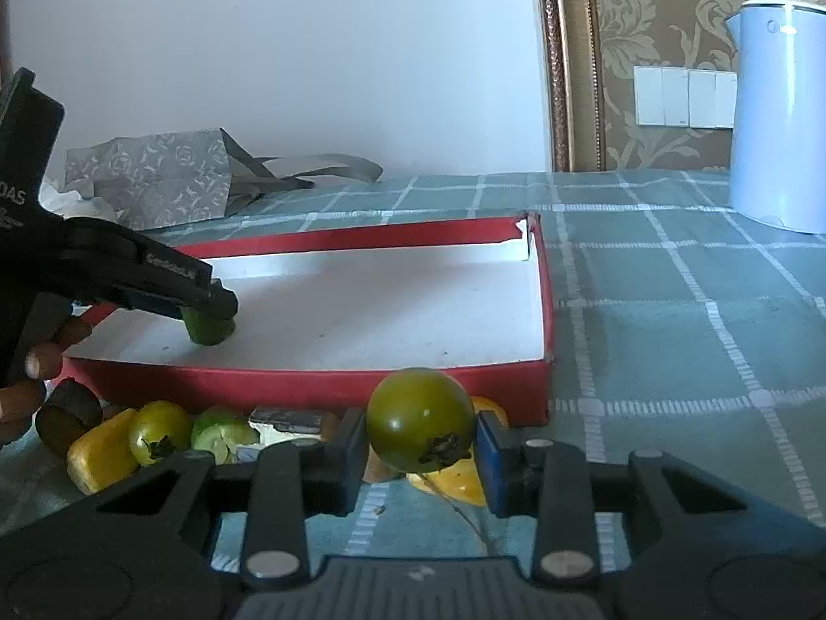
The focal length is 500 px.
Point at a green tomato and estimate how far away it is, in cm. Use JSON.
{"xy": [421, 419], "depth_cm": 12.9}
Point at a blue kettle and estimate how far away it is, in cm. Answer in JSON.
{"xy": [799, 164], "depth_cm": 37.1}
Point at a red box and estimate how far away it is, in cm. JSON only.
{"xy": [339, 310], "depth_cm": 34.0}
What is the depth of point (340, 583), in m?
0.053
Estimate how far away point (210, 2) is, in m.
0.754
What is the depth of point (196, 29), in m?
0.780
